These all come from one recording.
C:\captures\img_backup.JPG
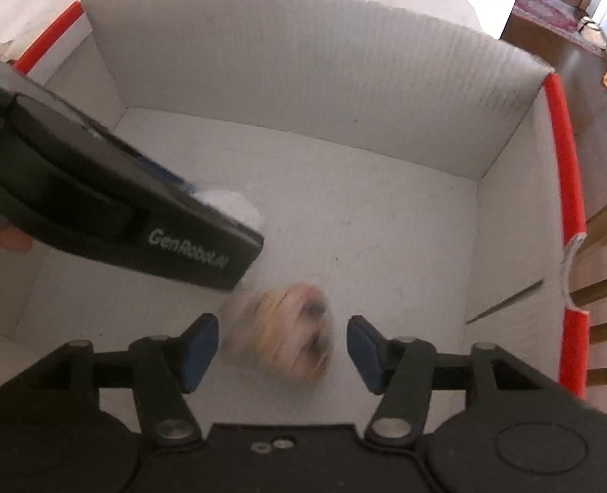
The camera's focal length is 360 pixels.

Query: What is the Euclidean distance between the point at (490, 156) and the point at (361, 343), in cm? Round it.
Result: 18 centimeters
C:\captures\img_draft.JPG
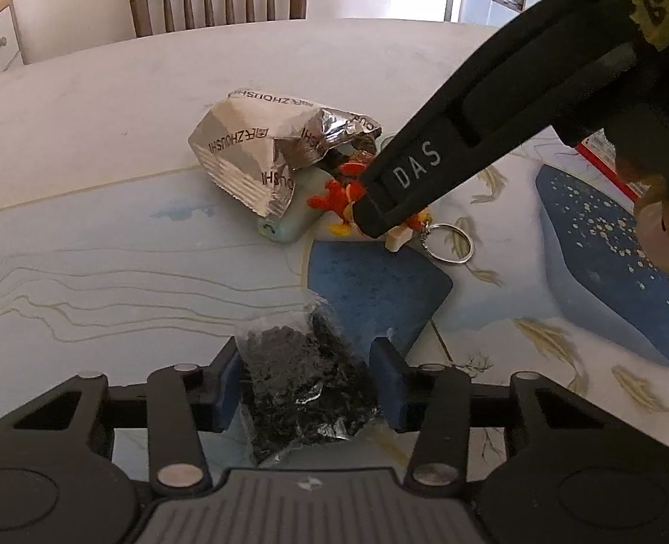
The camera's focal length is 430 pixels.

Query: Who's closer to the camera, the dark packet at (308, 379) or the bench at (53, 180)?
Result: The dark packet
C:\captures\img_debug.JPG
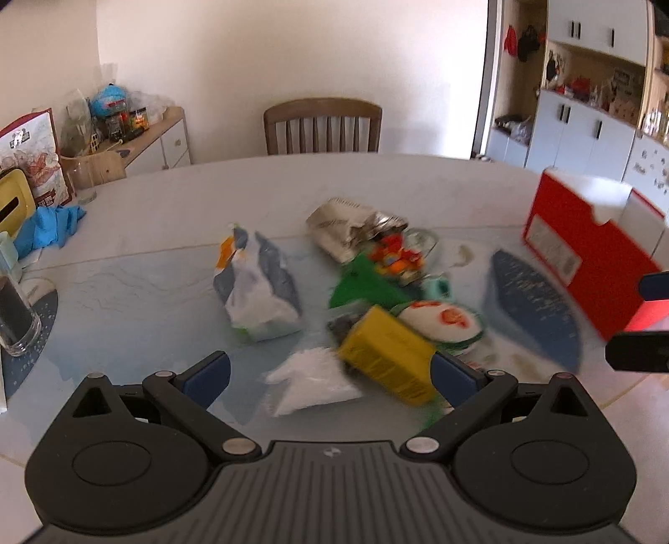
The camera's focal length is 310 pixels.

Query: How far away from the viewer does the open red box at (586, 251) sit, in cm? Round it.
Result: 26 centimeters
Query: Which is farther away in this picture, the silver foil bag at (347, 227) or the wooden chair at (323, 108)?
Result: The wooden chair
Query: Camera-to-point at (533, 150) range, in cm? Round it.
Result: 211 centimeters
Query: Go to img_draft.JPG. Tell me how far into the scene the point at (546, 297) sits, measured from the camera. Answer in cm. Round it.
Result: 20 centimeters
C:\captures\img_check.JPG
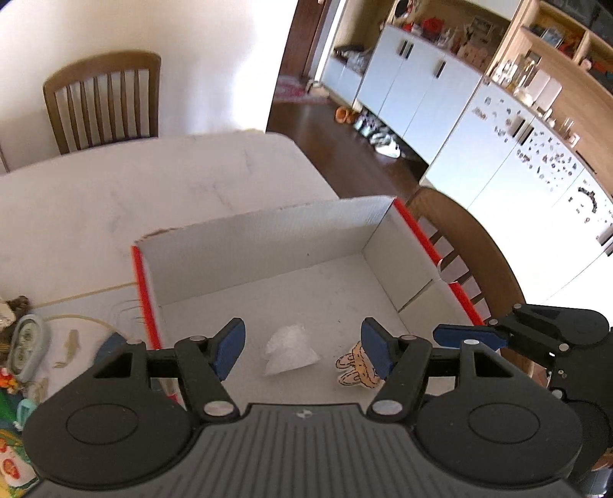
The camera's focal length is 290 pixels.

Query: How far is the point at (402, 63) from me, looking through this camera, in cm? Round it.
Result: 174 centimeters
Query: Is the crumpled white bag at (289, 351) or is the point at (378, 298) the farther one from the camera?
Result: The point at (378, 298)
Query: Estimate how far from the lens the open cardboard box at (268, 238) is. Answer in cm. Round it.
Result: 29 centimeters
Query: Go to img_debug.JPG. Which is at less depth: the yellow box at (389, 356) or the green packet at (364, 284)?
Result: The yellow box
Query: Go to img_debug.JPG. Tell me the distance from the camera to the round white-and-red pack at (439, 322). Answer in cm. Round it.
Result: 21 centimeters
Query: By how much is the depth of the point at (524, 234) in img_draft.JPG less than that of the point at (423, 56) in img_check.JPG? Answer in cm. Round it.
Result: 133 centimeters
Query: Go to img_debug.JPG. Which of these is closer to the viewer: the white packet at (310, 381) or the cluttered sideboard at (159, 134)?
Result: The white packet
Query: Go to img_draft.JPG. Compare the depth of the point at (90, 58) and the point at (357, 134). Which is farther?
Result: The point at (90, 58)
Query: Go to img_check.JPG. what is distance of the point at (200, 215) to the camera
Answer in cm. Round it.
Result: 37 centimeters
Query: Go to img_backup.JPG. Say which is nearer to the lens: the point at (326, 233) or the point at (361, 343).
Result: The point at (361, 343)
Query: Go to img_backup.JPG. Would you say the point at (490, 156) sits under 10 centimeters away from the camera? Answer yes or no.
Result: No
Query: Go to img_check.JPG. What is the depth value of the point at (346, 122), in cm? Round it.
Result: 234 centimeters
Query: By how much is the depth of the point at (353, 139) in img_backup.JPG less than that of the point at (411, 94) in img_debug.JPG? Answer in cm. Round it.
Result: 89 centimeters
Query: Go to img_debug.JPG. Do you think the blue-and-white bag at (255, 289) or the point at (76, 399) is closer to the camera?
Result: The point at (76, 399)
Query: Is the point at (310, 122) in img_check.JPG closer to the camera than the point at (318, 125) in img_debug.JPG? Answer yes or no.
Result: No
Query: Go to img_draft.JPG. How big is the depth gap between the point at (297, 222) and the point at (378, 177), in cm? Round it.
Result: 10 centimeters
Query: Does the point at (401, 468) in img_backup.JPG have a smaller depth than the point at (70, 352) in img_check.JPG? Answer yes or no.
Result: Yes
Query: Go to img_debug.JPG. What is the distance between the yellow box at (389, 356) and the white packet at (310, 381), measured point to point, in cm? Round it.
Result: 5 centimeters
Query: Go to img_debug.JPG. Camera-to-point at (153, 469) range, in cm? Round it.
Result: 5 centimeters
